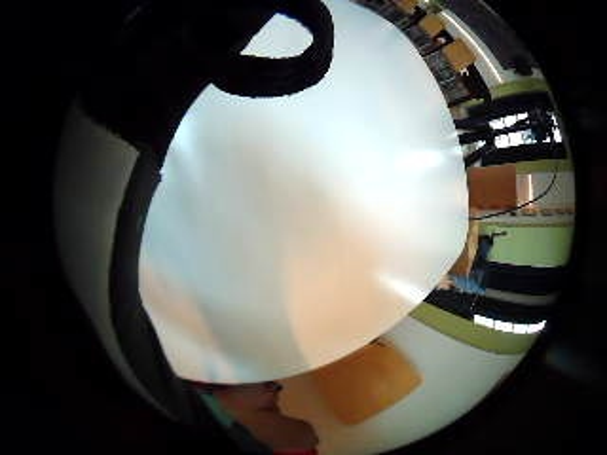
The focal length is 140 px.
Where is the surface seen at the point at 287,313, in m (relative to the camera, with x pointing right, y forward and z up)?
(-0.017, 0.104, -0.078)

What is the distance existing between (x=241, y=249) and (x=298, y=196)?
0.055 meters

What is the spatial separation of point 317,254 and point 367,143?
0.365ft

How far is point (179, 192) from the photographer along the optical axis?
7.4cm

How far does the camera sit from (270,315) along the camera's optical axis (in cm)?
9.9

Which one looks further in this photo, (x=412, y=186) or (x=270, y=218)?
(x=412, y=186)

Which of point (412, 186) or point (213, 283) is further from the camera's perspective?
point (412, 186)

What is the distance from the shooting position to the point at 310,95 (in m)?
0.100

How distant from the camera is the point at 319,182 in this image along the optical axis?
106mm

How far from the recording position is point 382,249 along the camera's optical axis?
5.15 inches

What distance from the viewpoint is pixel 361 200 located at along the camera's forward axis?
120mm

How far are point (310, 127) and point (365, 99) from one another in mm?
84

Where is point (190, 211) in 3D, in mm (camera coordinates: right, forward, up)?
(-79, 79, 5)

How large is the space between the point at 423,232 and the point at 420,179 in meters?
0.070

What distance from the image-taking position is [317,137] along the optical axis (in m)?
0.104

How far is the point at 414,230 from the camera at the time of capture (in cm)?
14.7

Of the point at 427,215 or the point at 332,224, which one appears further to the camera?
the point at 427,215

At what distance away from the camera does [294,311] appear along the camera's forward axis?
0.106 meters

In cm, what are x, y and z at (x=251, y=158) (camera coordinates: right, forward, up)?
(-3.9, 8.9, 4.2)

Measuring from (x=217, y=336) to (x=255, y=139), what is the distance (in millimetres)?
165

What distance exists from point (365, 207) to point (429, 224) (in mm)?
126
